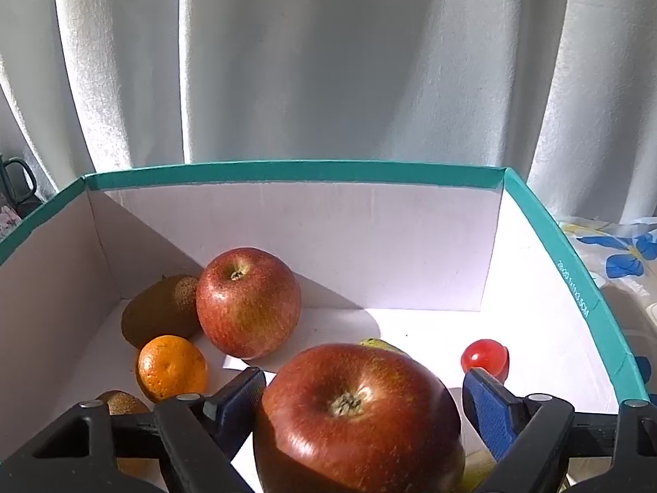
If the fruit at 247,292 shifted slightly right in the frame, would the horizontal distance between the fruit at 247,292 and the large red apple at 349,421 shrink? Yes
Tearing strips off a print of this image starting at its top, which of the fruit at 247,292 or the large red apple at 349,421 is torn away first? The fruit
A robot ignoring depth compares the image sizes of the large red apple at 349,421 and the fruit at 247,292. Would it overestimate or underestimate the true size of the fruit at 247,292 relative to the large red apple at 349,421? Underestimate
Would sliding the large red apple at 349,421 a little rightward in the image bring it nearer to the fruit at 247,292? No
